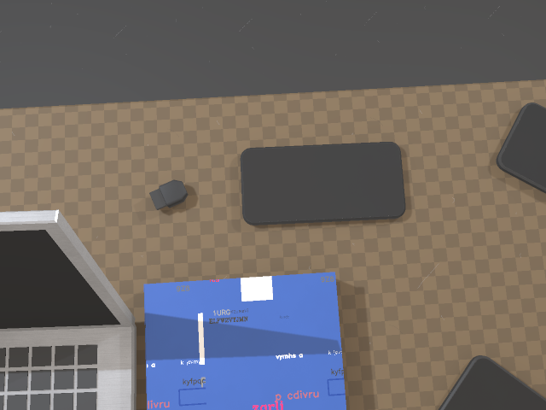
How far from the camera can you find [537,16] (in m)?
1.458

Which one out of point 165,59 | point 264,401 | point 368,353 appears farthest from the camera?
point 165,59

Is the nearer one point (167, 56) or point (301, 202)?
point (301, 202)

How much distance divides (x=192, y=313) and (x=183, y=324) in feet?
0.037

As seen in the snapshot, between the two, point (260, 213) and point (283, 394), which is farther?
point (260, 213)

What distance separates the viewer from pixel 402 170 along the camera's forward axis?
1.724 feet

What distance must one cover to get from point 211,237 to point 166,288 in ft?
0.206

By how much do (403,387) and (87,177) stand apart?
33.1 centimetres

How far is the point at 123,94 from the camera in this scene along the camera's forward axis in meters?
1.417

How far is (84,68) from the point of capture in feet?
4.685

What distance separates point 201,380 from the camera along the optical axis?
0.473 metres

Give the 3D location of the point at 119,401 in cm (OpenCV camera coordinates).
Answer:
(-12.6, 16.1, 48.5)

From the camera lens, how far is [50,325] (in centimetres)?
48.1

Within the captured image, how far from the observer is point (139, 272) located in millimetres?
515

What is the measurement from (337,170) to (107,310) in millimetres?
226

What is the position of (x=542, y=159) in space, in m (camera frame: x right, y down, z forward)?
(0.240, -0.041, 0.527)

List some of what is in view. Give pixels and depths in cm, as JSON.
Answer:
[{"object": "phone", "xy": [322, 183], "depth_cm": 52.2}]

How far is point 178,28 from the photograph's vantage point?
1447 mm
